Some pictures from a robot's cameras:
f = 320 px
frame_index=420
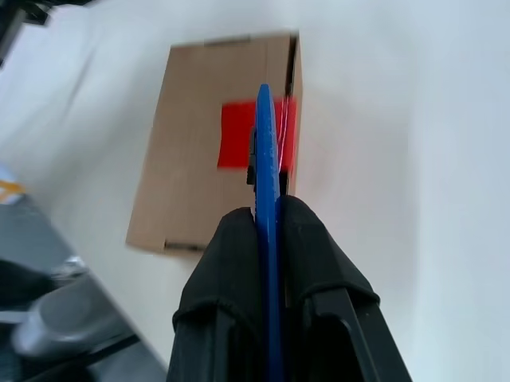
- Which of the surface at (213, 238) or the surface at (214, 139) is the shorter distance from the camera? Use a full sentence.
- Depth-wise, of the surface at (213, 238) and the surface at (214, 139), the nearer is the surface at (213, 238).
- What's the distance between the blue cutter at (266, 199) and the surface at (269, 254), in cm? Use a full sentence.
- The real-world distance between the blue cutter at (266, 199) and the surface at (269, 254) is approximately 1.5 cm.
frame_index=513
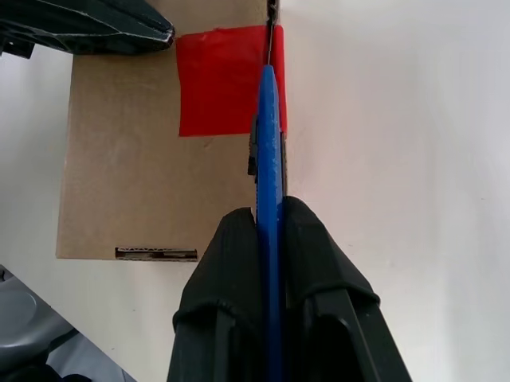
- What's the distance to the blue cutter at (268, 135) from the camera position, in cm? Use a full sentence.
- Seen from the camera, the blue cutter at (268, 135) lies at a depth of 8.9 cm.
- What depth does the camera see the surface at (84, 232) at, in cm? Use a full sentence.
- Along the camera's viewing axis, the surface at (84, 232) is 11.9 cm out.
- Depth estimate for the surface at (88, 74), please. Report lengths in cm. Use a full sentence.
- The z-distance from the camera to the surface at (88, 74) is 12.7 cm.
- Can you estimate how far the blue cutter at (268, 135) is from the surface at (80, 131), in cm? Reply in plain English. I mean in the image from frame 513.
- Straight-line distance, the surface at (80, 131) to the blue cutter at (268, 135): 8.1 cm.
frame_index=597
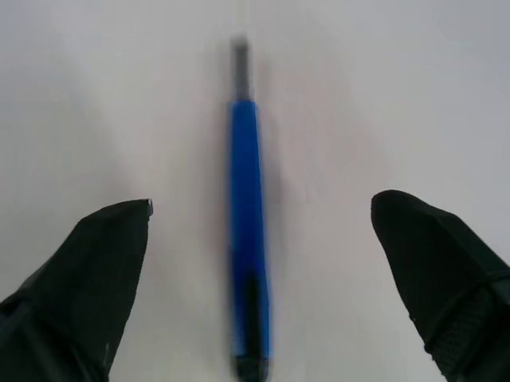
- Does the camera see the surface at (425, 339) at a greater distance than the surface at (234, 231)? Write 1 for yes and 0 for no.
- 0
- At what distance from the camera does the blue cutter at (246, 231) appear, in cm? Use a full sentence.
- The camera sees the blue cutter at (246, 231) at a depth of 12.1 cm.
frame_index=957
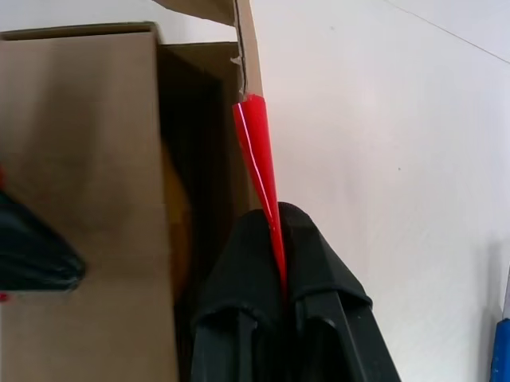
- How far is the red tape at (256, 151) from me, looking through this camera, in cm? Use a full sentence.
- Relative to the camera, the red tape at (256, 151) sits at a depth of 7.1 cm.
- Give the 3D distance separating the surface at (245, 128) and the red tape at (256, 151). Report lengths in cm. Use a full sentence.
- Between the surface at (245, 128) and the red tape at (256, 151), the distance is 0.6 cm.
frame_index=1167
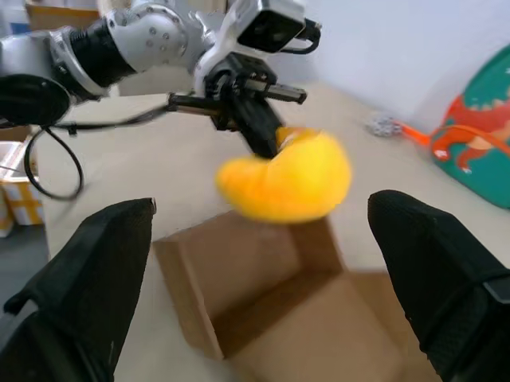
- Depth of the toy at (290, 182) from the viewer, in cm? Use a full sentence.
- As far as I can tell, the toy at (290, 182) is 16.7 cm from the camera.
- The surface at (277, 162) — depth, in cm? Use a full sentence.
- In this image, the depth of the surface at (277, 162) is roughly 17.5 cm.
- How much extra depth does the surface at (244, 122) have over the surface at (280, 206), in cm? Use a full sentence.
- In this image, the surface at (244, 122) is behind the surface at (280, 206) by roughly 5.9 cm.
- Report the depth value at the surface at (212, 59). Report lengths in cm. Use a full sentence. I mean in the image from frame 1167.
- The surface at (212, 59) has a depth from the camera of 24.3 cm.
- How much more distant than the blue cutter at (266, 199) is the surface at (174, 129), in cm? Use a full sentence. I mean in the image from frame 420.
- The depth offset of the surface at (174, 129) relative to the blue cutter at (266, 199) is 11.0 cm.
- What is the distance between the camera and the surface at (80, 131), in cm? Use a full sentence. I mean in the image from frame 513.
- The camera's distance to the surface at (80, 131) comes out to 12.5 cm.
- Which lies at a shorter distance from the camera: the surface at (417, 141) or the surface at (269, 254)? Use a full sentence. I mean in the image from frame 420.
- Between the surface at (417, 141) and the surface at (269, 254), the one that comes first in depth is the surface at (269, 254).
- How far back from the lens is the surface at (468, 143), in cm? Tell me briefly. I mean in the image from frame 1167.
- The surface at (468, 143) is at a depth of 54.2 cm.
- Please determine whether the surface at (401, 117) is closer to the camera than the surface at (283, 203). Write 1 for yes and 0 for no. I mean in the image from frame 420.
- 0
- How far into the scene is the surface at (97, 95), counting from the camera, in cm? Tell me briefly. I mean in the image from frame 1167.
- The depth at the surface at (97, 95) is 30.4 cm.
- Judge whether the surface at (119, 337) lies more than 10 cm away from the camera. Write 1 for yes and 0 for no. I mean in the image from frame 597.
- 0
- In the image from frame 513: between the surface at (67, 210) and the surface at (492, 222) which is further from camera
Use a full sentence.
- Looking at the surface at (67, 210) and the surface at (492, 222), the one further back is the surface at (492, 222).
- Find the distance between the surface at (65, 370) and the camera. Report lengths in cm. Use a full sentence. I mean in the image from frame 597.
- Seen from the camera, the surface at (65, 370) lies at a depth of 6.0 cm.
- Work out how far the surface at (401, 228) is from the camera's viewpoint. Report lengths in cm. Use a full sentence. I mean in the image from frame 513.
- Looking through the camera, the surface at (401, 228) is about 16.9 cm away.
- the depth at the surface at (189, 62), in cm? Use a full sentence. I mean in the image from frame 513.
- The estimated depth of the surface at (189, 62) from the camera is 12.3 cm.
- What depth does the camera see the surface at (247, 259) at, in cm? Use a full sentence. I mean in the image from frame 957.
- From where the picture was taken, the surface at (247, 259) is about 6.1 cm away.
